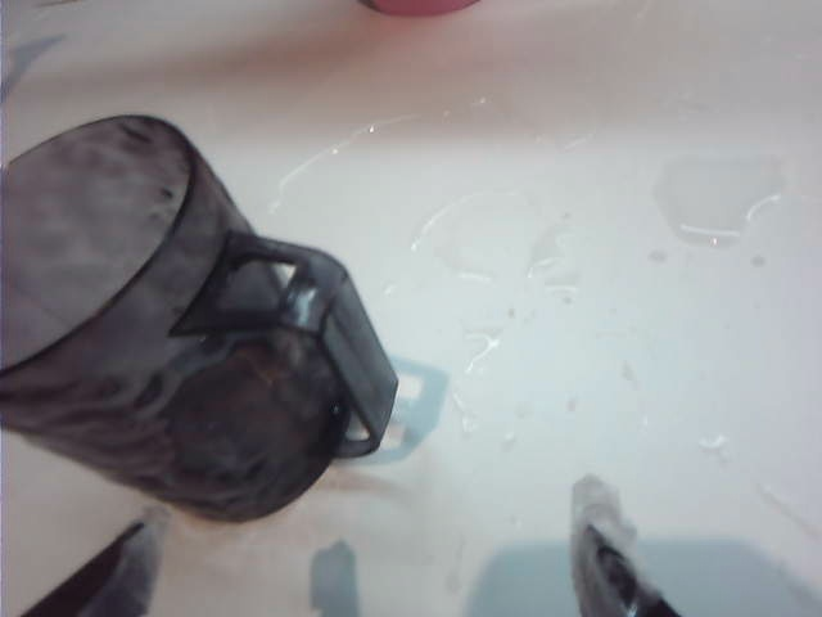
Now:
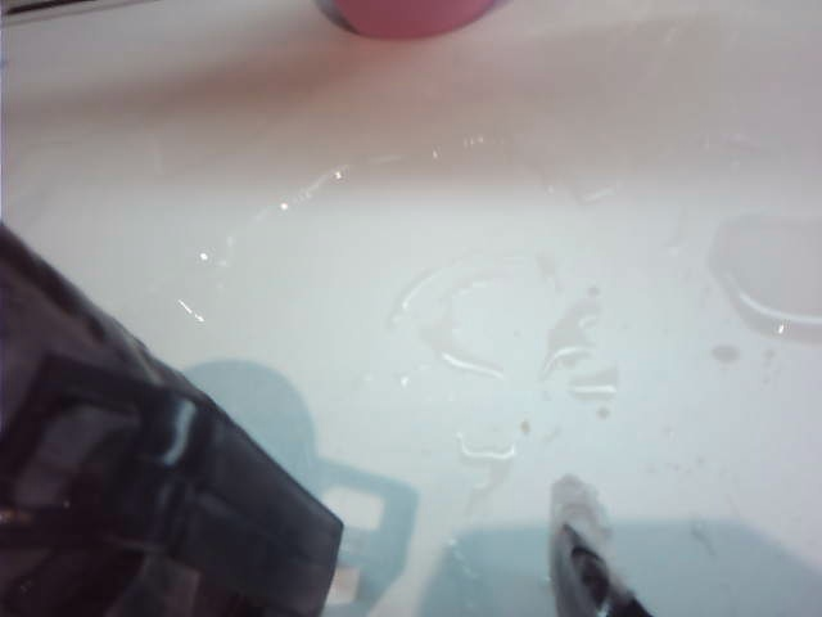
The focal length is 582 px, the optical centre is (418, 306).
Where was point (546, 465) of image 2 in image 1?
[525, 337]
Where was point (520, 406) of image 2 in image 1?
[508, 300]
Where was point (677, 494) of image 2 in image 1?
[615, 350]
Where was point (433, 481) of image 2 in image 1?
[444, 352]
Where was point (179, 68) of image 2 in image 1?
[222, 44]
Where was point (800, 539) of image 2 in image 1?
[697, 374]
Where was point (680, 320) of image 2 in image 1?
[628, 235]
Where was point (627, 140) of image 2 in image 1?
[599, 100]
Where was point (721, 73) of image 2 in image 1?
[678, 44]
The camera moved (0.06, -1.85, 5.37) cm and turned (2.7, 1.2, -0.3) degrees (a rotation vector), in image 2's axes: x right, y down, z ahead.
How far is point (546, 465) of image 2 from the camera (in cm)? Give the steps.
Same point in image 1: (525, 337)
Lens distortion: small
With the camera's turn undone = (525, 337) rotated by (-2.7, -1.2, 0.3) degrees = (513, 365)
Shift in y = 365 - 465 = -100 px
Pixels from centre = 365 - 306 = 59 px
Depth = (focal length * move down - pixels from centre * move ahead) / shift = (582 * (-1.85) - 59 * 5.37) / (-100) = (-1076.7 - 316.83) / (-100) = -1393.53 / (-100) = 13.9 cm
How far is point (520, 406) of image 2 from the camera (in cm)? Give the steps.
Same point in image 1: (508, 300)
Lens distortion: small
With the camera's turn undone = (508, 300) rotated by (-2.7, -1.2, 0.3) degrees = (496, 328)
Shift in y = 328 - 406 = -78 px
Pixels from centre = 328 - 306 = 22 px
Depth = (focal length * move down - pixels from centre * move ahead) / shift = (582 * (-1.85) - 22 * 5.37) / (-78) = (-1076.7 - 118.14) / (-78) = -1194.84 / (-78) = 15.3 cm
